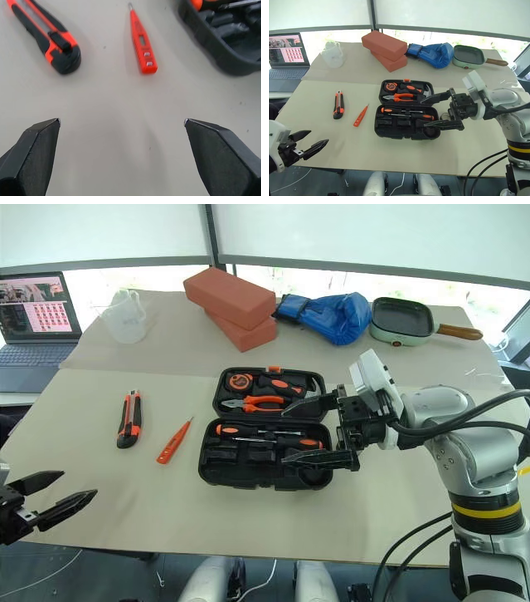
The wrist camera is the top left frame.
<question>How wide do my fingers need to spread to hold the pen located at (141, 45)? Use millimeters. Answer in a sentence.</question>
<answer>To fit around the pen located at (141, 45), the fingers should spread 18 mm.</answer>
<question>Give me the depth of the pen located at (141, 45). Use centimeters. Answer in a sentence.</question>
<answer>The pen located at (141, 45) sits 20.9 cm from the camera.</answer>
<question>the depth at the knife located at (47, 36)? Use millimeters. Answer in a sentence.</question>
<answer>The z-distance from the camera to the knife located at (47, 36) is 200 mm.</answer>
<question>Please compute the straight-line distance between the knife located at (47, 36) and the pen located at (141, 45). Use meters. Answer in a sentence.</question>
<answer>The distance of the knife located at (47, 36) from the pen located at (141, 45) is about 0.104 m.</answer>
